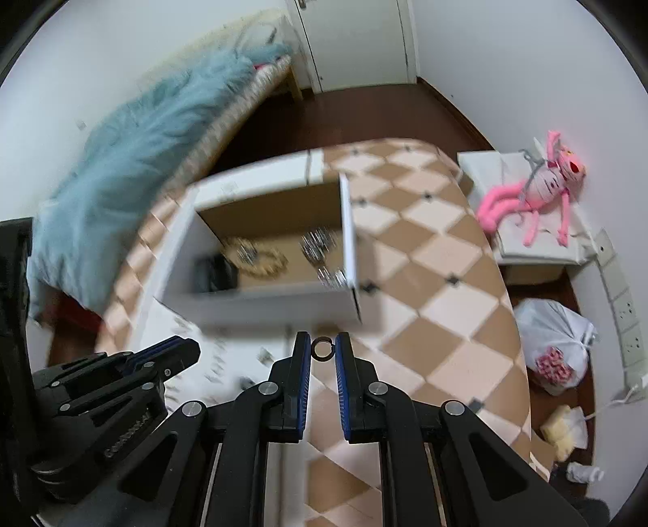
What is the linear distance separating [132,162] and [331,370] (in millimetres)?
562

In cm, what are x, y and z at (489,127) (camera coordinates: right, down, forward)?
(79.0, -70.0, 82.9)

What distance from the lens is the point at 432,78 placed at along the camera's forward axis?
1.31 meters

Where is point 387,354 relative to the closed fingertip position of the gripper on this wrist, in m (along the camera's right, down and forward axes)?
(0.054, 0.030, 0.070)

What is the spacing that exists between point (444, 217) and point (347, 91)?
6.926 ft

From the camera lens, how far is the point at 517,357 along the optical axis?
0.16 meters

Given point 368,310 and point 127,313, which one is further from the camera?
point 127,313

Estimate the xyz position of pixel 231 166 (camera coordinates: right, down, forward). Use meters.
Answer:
(-0.551, -0.657, 1.341)

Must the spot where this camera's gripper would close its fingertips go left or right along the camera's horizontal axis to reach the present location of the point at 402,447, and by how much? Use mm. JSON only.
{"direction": "right", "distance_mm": 18}

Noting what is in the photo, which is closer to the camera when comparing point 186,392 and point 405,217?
point 186,392

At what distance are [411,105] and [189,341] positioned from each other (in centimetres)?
188.9

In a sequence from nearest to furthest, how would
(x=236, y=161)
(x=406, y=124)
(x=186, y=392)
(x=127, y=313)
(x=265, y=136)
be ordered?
1. (x=186, y=392)
2. (x=127, y=313)
3. (x=406, y=124)
4. (x=236, y=161)
5. (x=265, y=136)

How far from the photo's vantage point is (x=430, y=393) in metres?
0.17

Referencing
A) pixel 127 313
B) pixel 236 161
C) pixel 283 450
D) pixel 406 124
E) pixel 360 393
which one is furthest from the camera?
pixel 236 161

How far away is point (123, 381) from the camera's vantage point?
0.09 metres

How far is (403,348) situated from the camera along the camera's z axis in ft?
0.65

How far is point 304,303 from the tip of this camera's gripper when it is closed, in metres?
0.06

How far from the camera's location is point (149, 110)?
1.15 m

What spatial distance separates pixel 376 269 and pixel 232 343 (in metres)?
0.16

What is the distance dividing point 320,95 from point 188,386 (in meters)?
2.29

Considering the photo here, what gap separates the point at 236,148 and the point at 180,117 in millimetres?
1070

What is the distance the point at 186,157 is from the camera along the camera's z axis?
21.52 inches

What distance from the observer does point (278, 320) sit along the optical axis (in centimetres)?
21.9

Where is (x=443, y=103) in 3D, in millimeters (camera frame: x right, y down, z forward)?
(836, -1193, 1275)

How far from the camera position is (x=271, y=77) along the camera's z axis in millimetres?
1066

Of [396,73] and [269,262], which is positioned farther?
[396,73]

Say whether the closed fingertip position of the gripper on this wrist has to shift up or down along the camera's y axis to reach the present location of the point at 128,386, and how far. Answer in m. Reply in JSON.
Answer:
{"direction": "down", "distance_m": 0.018}
